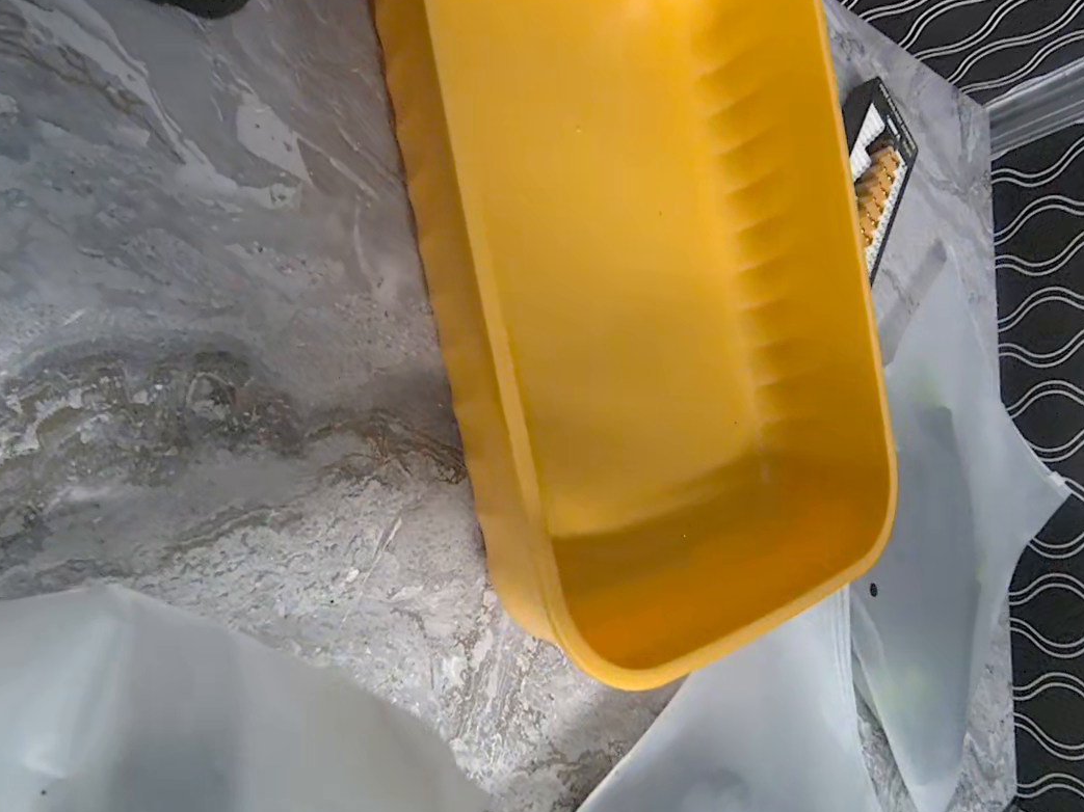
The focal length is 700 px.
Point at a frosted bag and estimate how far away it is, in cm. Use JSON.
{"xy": [942, 627], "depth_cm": 45.6}
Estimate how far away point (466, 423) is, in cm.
29.5
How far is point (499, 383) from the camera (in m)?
0.246
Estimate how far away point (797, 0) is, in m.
0.368
